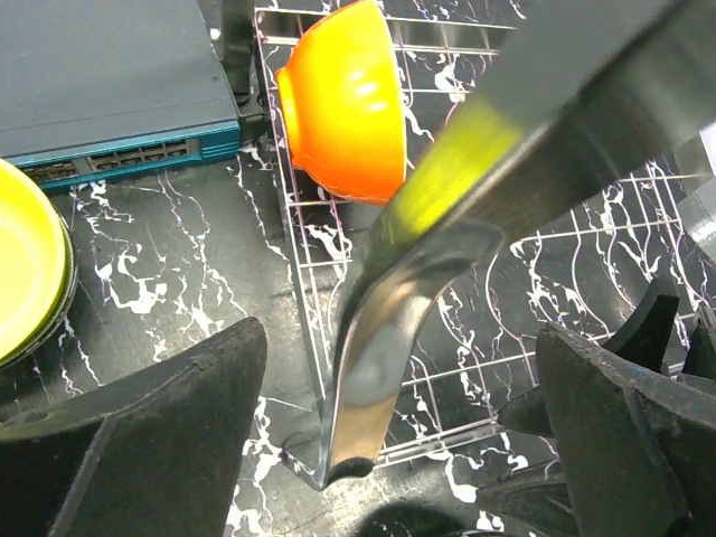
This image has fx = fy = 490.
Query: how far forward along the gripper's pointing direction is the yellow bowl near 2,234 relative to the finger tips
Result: approx. 9.3 centimeters
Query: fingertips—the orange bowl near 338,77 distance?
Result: approx. 15.6 centimeters
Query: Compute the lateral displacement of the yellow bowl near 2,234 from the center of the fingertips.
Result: left 21.0 centimeters
